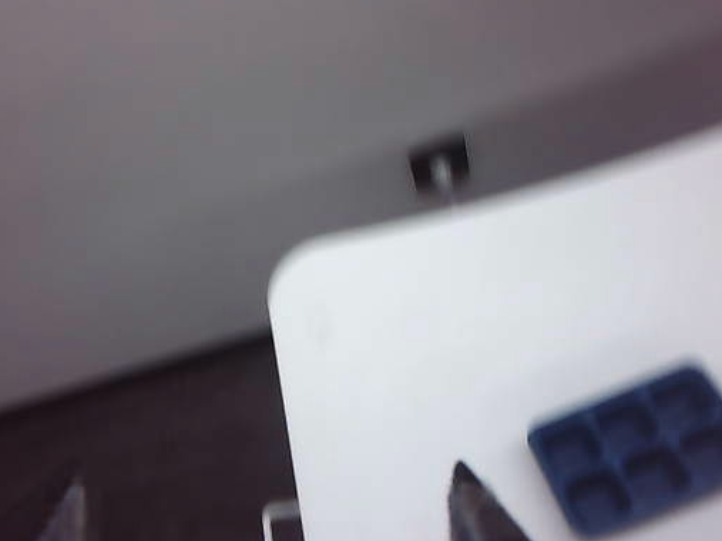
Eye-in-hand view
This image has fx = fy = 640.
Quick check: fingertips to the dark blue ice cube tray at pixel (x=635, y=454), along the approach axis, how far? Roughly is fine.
Projected onto the approach axis, the distance from the fingertips to the dark blue ice cube tray at pixel (x=635, y=454) comes to 19 cm.
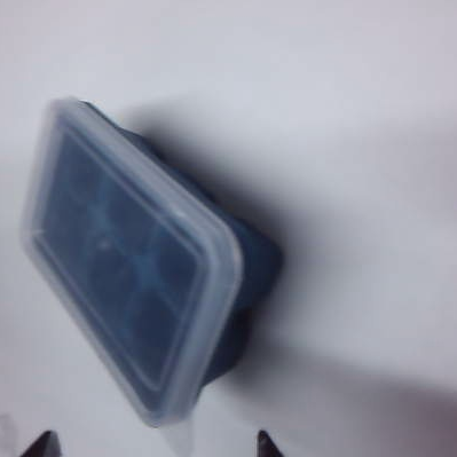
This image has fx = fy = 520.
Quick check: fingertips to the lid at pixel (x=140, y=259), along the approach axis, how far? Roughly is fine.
Projected onto the approach axis, the distance from the fingertips to the lid at pixel (x=140, y=259) comes to 8 cm.
